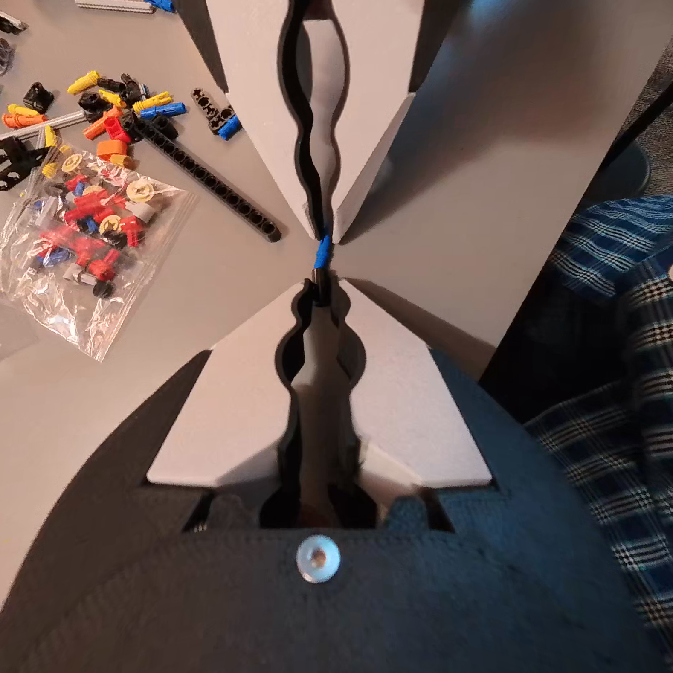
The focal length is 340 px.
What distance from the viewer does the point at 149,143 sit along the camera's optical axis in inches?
6.95

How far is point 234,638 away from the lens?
0.04 metres

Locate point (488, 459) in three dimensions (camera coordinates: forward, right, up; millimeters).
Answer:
(70, 29, -24)

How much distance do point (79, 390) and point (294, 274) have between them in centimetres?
11.3

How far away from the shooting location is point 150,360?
155 millimetres

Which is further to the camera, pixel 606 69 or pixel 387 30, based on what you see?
pixel 606 69

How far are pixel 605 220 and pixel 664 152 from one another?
40.86 inches

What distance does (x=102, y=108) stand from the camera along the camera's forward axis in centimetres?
18.1

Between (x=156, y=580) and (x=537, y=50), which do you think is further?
(x=537, y=50)

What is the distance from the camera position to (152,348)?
15.6 cm

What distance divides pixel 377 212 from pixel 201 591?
0.15 metres

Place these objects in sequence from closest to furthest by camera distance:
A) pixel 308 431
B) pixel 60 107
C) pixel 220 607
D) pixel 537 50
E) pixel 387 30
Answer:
pixel 220 607 < pixel 387 30 < pixel 308 431 < pixel 537 50 < pixel 60 107

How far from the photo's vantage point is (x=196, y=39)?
3.84 inches

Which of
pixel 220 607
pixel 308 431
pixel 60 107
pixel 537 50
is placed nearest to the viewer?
pixel 220 607

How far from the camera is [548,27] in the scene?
166 mm

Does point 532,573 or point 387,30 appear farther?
point 387,30

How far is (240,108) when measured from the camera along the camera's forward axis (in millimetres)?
110

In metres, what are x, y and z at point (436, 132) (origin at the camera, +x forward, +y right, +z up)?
(0.162, 0.047, 0.098)

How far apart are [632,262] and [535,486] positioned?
0.23m

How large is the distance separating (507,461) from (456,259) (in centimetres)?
10.1

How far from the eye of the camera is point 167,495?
0.06 metres

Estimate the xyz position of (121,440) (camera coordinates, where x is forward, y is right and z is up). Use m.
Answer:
(0.069, -0.044, -0.021)

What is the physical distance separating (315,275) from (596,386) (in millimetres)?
187
